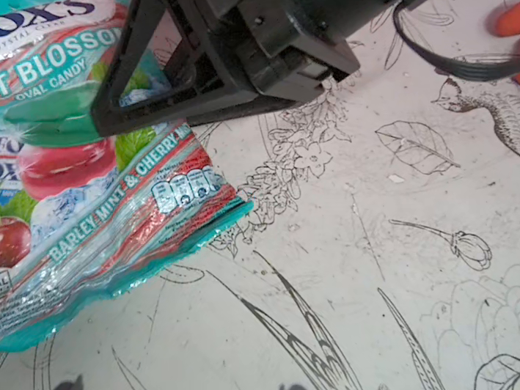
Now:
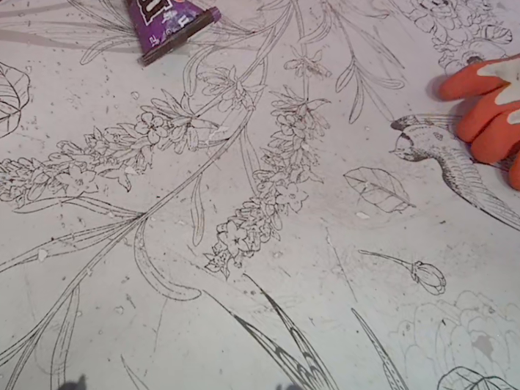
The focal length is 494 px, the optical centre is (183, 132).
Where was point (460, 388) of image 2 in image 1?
[503, 379]
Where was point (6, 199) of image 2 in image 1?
out of view
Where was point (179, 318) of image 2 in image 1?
[178, 303]
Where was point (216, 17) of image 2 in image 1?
out of view
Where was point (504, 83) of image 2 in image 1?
out of view
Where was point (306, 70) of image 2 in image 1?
hidden
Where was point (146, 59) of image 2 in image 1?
hidden
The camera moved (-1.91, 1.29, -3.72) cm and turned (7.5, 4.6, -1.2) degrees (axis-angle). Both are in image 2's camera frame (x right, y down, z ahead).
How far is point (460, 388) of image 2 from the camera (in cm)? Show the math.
Match in image 1: (503, 379)
Lens distortion: small, but non-square pixels can throw off triangulation
Depth by eye ≈ 26.1 cm
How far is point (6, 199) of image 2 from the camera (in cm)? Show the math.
Match in image 1: out of view, so can't triangulate
Depth by eye ≈ 26.4 cm
